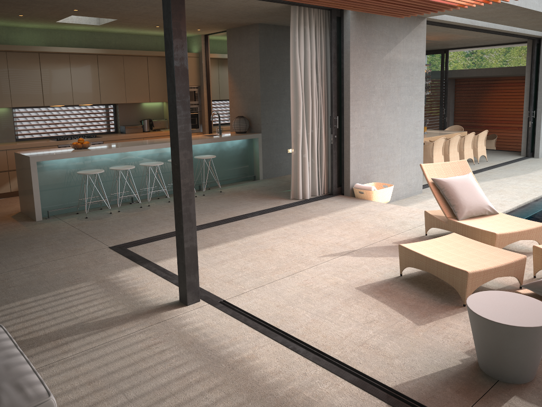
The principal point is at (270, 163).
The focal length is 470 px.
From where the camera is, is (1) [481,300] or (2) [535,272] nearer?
(1) [481,300]

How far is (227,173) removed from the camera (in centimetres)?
876

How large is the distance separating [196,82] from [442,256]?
750 centimetres

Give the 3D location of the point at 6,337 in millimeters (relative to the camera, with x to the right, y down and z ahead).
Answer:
(-1445, 945, 2556)

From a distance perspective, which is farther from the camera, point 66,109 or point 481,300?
point 66,109

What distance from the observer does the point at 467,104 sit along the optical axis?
18892 mm

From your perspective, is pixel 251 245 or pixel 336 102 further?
pixel 336 102

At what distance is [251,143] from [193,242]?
215 inches

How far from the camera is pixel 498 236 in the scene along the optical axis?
4522mm

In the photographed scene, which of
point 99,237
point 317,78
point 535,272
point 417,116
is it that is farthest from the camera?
point 417,116

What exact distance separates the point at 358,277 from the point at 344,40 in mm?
4206

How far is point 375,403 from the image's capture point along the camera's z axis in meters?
2.52

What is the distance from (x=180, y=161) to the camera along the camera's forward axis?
11.7ft

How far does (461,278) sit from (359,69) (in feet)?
14.6

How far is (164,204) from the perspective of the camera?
7.26 m

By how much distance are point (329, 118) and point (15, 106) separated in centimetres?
546

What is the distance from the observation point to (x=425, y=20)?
8512 mm

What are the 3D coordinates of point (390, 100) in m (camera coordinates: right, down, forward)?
(2.05, -1.09, 8.03)

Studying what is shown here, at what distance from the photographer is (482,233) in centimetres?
465

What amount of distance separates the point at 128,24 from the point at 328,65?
3.72 metres

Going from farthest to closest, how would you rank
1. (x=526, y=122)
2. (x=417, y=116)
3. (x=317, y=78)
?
(x=526, y=122) → (x=417, y=116) → (x=317, y=78)

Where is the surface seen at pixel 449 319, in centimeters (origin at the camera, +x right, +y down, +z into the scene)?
(132, 115, 346)

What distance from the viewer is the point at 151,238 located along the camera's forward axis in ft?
18.2
